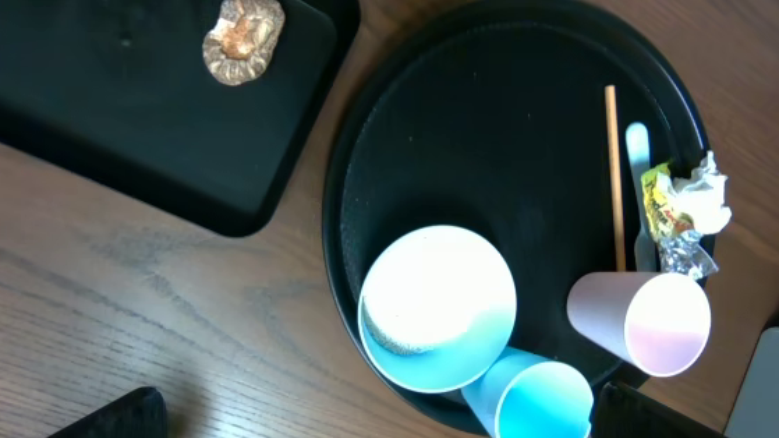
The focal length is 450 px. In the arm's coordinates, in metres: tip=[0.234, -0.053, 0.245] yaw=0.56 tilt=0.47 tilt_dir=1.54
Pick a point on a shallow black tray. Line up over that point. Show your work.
Shallow black tray: pixel (73, 76)
Spot straight below the gripper: (286, 270)
Gap right in the picture ≈ -0.137 m
Gap up in the picture ≈ 0.131 m
Picture right, in the arm's axes = (cos(yaw), sin(yaw)) = (cos(0.56), sin(0.56)) = (0.847, 0.531)
Picture up, in the arm's axes = (-sin(yaw), cos(yaw)) = (-0.531, 0.847)
Move = gap right * picture right + gap up * picture up = -0.137 * (0.847, 0.531) + 0.131 * (-0.531, 0.847) = (-0.186, 0.038) m
Target = tip + move = (0.234, -0.053) + (-0.186, 0.038) = (0.048, -0.015) m
Distance to move = sqrt((-0.186)^2 + 0.038^2) = 0.190 m
Lined up before the move (within 0.02 m)? 0.190 >= 0.02, so no
